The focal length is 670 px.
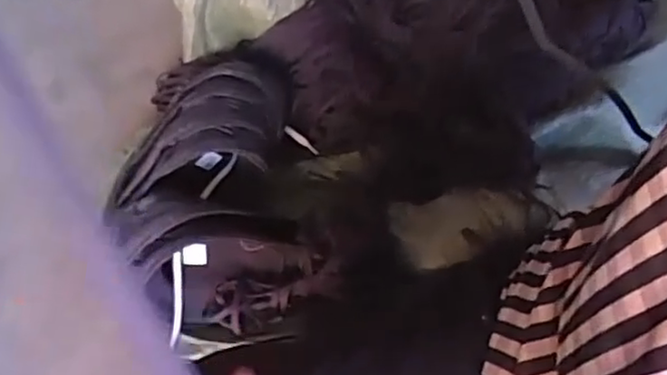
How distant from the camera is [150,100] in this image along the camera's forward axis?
106.5 centimetres

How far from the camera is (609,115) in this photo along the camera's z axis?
0.808m

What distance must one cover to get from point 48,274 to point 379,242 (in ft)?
1.492

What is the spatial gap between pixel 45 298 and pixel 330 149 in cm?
43.7

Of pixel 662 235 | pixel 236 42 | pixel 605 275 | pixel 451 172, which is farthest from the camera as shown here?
pixel 236 42

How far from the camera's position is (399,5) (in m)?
0.971

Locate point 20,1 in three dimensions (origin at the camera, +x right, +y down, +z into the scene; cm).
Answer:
(-53.9, -32.1, 114.6)

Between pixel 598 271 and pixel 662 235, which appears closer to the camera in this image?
pixel 662 235

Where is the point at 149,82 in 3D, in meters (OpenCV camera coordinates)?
(-0.309, -0.176, 1.117)

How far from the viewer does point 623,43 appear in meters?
0.804

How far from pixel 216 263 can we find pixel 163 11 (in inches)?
22.56

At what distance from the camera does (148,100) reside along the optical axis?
1.069m

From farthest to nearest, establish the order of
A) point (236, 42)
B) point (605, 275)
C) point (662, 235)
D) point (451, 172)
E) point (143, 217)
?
point (236, 42)
point (451, 172)
point (143, 217)
point (605, 275)
point (662, 235)

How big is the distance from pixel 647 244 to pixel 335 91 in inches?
28.06

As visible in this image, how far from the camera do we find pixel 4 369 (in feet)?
2.776

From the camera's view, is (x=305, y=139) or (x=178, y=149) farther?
(x=305, y=139)

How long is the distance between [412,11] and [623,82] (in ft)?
0.942

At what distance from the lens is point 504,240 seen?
774 mm

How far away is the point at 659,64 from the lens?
0.813 meters

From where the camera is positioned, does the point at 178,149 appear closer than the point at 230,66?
Yes

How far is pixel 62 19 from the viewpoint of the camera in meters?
1.162

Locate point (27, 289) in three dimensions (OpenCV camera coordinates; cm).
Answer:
(-41.0, 13.7, 89.3)

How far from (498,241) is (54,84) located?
0.729 meters
